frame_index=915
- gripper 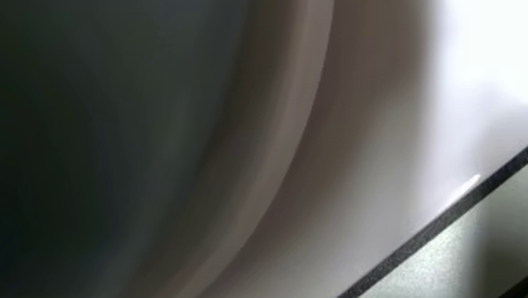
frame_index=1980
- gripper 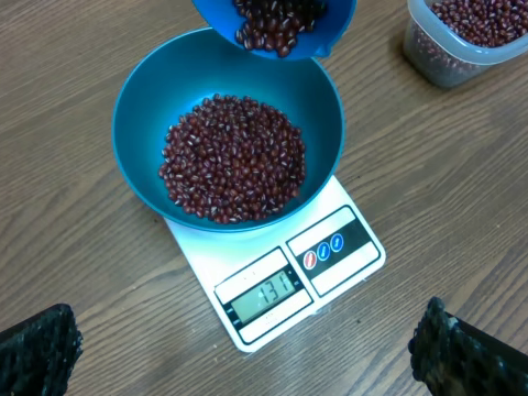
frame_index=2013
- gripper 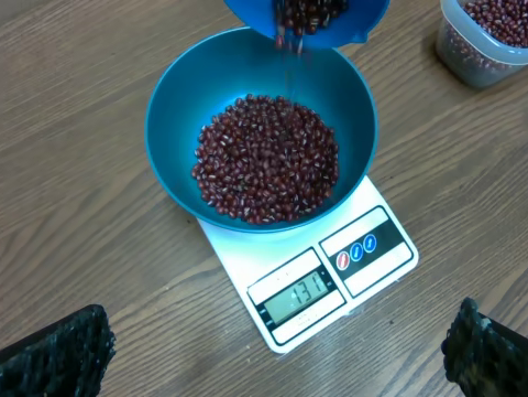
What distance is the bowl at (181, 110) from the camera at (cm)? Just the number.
30.2
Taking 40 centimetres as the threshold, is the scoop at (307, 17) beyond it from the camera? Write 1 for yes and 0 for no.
0
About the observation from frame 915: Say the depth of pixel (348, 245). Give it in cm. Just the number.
9.1
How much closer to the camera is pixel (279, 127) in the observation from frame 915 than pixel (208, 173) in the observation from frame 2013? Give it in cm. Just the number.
21.6
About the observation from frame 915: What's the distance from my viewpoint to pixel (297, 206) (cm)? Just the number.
9.4
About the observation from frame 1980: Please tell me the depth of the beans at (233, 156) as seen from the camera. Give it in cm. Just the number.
30.1
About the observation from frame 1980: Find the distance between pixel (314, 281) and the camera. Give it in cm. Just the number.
30.9
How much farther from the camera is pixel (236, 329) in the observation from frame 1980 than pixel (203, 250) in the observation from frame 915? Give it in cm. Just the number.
19.4
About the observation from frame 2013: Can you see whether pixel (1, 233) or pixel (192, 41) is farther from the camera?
pixel (192, 41)
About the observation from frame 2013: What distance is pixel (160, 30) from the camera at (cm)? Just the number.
42.5
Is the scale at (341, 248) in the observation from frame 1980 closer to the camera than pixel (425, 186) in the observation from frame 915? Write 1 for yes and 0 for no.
0
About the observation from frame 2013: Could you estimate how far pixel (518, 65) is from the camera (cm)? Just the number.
32.2
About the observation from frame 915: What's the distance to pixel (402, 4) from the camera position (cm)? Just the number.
8.7
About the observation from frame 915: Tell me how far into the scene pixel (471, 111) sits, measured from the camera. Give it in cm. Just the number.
8.3
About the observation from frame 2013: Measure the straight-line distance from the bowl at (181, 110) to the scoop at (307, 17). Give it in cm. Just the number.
13.8
